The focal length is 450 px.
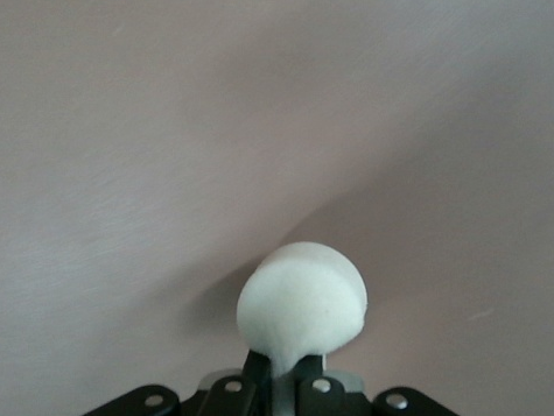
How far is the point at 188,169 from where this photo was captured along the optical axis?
0.577 ft

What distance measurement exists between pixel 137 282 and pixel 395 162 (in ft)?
0.367

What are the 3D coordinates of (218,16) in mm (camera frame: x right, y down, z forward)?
(-21, -71, 169)

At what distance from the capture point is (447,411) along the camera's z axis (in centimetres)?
10.5

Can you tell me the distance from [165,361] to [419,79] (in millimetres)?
151

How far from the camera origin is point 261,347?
142 millimetres

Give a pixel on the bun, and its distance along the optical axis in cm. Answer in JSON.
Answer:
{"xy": [300, 310], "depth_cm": 14.2}

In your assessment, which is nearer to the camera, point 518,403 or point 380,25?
point 380,25

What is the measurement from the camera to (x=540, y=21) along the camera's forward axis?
0.555ft

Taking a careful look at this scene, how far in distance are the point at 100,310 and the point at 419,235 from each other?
0.129m

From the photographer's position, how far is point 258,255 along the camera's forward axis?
0.593 ft

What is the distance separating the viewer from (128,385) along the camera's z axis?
18.7 cm

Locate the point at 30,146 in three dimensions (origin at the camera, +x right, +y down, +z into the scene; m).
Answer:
(-0.091, -0.023, 0.174)

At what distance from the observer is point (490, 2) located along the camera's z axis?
16.8 cm

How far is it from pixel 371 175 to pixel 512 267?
0.073 metres

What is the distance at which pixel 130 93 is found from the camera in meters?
0.172
